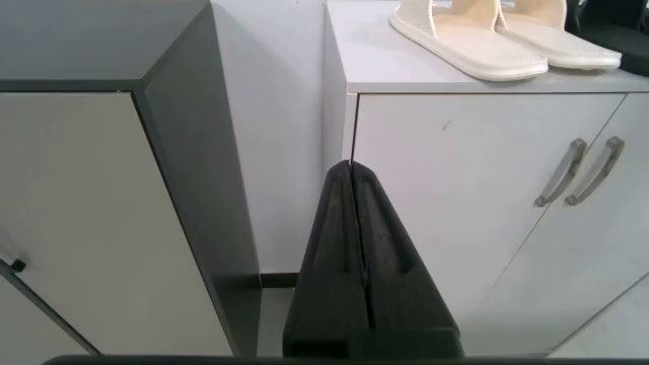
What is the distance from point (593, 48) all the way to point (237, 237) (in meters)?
0.404

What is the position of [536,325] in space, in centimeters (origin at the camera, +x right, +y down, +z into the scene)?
(29.7, 19.2, 45.8)

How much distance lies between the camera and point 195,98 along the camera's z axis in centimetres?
28.2

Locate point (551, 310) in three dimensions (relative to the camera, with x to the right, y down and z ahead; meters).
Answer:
(0.295, 0.159, 0.426)

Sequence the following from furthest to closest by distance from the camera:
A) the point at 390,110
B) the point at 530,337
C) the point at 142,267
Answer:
the point at 530,337 → the point at 142,267 → the point at 390,110

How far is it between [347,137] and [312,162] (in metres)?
0.254

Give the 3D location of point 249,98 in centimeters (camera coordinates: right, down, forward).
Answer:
(-8.9, -10.8, 40.3)

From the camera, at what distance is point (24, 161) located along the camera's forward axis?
0.708ft

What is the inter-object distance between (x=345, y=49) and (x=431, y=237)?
0.179 meters

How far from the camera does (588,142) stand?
0.235 m

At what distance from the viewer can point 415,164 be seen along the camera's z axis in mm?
243

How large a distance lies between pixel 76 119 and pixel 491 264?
0.367 meters

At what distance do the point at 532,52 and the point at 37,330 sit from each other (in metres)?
0.544

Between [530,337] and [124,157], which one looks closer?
[124,157]

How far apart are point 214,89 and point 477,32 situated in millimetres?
249

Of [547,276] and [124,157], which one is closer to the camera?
[124,157]

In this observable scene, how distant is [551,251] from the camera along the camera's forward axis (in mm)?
331

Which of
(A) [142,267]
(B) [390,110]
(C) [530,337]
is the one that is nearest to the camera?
(B) [390,110]

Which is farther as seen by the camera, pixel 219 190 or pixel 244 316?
pixel 244 316

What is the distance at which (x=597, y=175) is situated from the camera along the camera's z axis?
255 mm

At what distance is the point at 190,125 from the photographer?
26.9cm

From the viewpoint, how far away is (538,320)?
0.448 metres

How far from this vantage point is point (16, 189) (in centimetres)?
23.2
